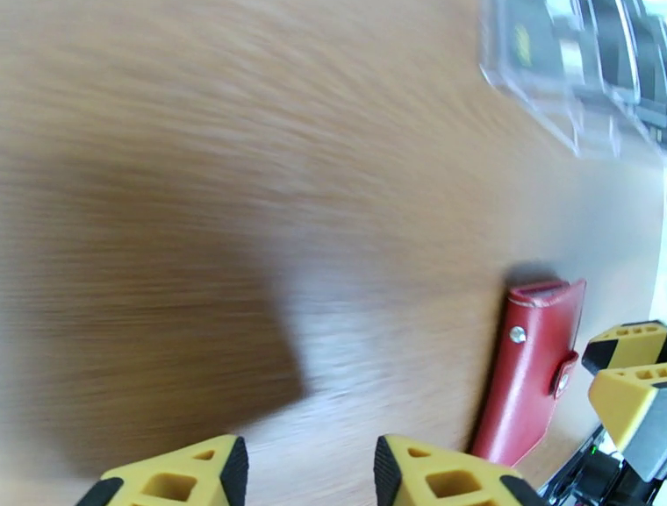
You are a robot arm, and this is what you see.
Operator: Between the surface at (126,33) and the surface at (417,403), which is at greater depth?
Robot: the surface at (417,403)
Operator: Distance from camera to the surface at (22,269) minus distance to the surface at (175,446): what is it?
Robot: roughly -2.4 centimetres
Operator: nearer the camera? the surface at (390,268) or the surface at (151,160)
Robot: the surface at (151,160)
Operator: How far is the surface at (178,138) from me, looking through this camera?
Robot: roughly 7.4 centimetres
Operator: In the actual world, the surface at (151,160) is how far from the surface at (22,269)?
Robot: roughly 4.0 centimetres
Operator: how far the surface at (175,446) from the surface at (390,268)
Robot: roughly 8.0 centimetres
